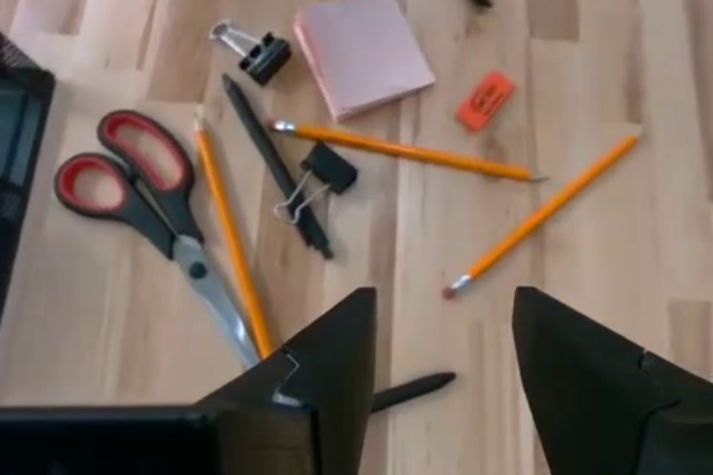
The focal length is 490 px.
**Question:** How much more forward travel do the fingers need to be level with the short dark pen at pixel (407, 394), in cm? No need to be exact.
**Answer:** 15

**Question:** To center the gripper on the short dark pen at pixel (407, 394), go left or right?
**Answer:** left

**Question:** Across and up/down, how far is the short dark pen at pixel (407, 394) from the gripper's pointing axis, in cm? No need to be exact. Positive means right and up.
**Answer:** -1, -14

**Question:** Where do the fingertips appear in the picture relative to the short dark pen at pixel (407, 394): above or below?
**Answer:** above

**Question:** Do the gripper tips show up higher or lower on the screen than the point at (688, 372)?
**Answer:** higher

